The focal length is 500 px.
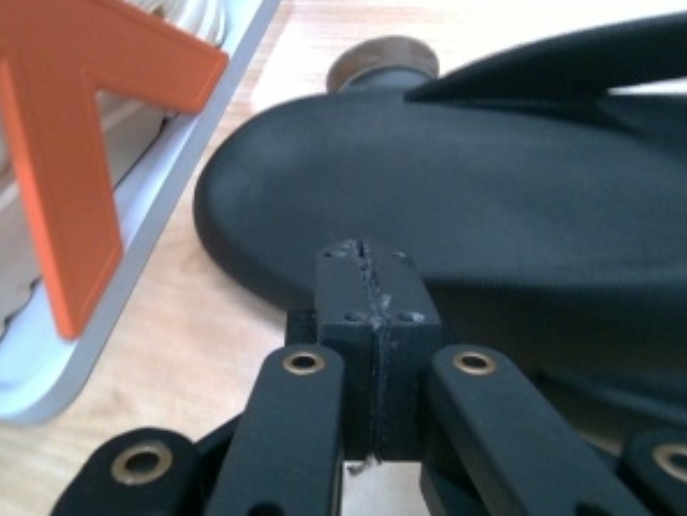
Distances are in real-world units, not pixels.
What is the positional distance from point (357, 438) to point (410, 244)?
0.075 meters

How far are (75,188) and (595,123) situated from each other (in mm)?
164

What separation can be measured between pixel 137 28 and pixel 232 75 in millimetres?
65

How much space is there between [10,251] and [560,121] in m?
0.190

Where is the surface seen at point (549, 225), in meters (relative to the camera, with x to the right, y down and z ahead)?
(0.057, -0.009, 0.143)

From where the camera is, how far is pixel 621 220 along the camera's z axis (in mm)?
140

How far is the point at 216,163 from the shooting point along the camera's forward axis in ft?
0.586

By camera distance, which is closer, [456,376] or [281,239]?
[456,376]

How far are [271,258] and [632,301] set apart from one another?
0.313ft

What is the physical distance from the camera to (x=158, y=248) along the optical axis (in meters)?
0.199

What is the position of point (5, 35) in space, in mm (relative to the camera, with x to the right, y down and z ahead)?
(-91, -60, 130)

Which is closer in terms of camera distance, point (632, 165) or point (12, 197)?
point (632, 165)

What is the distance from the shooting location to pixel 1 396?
16.5 centimetres

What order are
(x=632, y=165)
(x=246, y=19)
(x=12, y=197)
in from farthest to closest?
1. (x=246, y=19)
2. (x=12, y=197)
3. (x=632, y=165)

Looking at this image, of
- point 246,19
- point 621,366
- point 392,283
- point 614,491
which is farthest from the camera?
point 246,19

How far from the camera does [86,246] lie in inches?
6.56

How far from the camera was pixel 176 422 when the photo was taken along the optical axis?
0.530 feet

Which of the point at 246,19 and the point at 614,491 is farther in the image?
the point at 246,19

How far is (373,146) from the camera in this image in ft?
0.550

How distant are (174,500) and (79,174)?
0.139m

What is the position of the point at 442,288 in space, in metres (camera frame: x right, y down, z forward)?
(0.022, 0.007, 0.116)

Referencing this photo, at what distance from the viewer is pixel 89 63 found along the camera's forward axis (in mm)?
157

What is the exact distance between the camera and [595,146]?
0.500 feet
